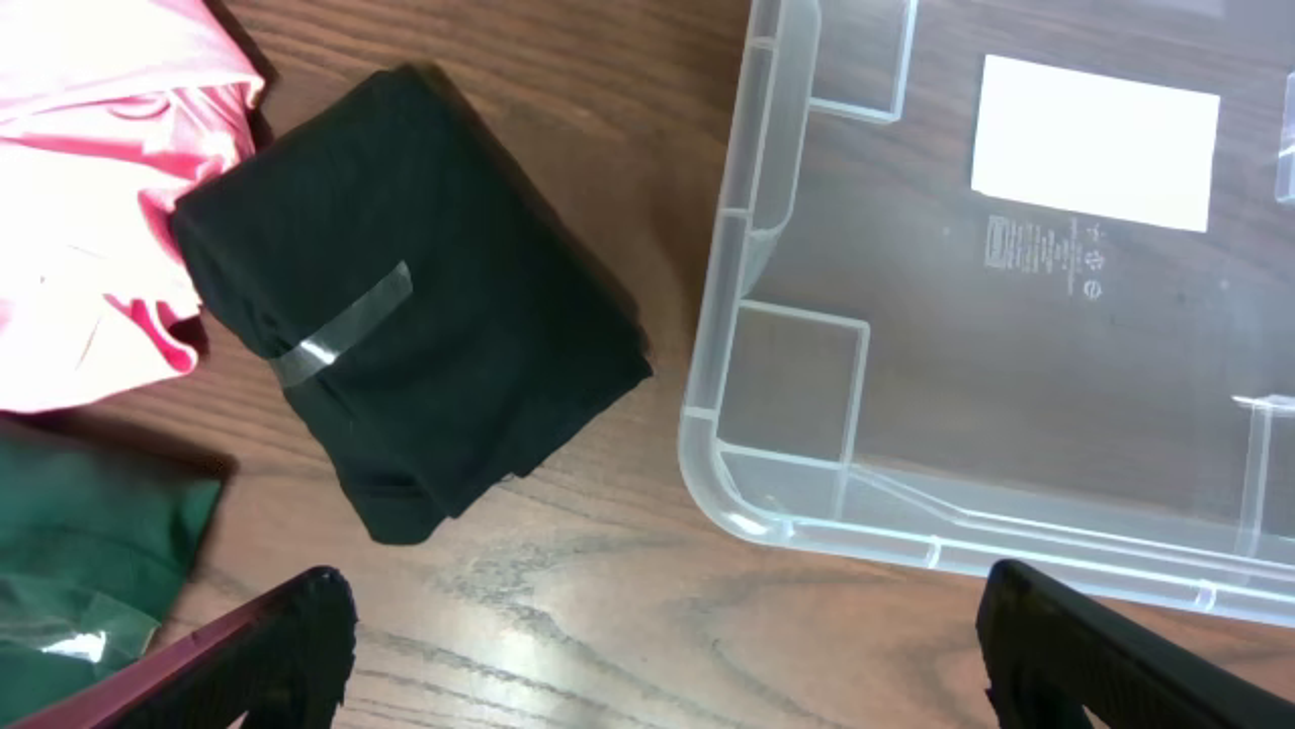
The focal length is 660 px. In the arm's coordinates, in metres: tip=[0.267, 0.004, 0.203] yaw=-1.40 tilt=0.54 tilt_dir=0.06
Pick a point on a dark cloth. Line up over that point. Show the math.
Dark cloth: pixel (500, 357)
Where the gripper would land: (617, 475)
Error right in the image: about -0.048 m
Error up in the image: about 0.051 m
Image right, in the arm's axes = (cos(yaw), sin(yaw)) = (cos(-1.40), sin(-1.40)) = (0.170, -0.985)
Image up, in the arm's axes = (-sin(yaw), cos(yaw)) = (0.985, 0.170)
Move = error right * image right + error up * image up = -0.048 * (0.170, -0.985) + 0.051 * (0.985, 0.170) = (0.042, 0.056) m
New position = tip + move = (0.267, 0.004) + (0.042, 0.056) = (0.309, 0.060) m
Distance to move = sqrt(0.042^2 + 0.056^2) = 0.070 m
Lined up already (within 0.02 m)? 0.070 >= 0.02, so no
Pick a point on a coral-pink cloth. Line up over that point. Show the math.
Coral-pink cloth: pixel (132, 84)
Where the gripper would land: (617, 475)
Error right in the image: about -0.204 m
Error up in the image: about 0.161 m
Image right, in the arm's axes = (cos(yaw), sin(yaw)) = (cos(-1.40), sin(-1.40)) = (0.170, -0.985)
Image up, in the arm's axes = (-sin(yaw), cos(yaw)) = (0.985, 0.170)
Move = error right * image right + error up * image up = -0.204 * (0.170, -0.985) + 0.161 * (0.985, 0.170) = (0.124, 0.228) m
New position = tip + move = (0.267, 0.004) + (0.124, 0.228) = (0.391, 0.232) m
Distance to move = sqrt(0.124^2 + 0.228^2) = 0.260 m
Lined up already (within 0.02 m)? 0.260 >= 0.02, so no
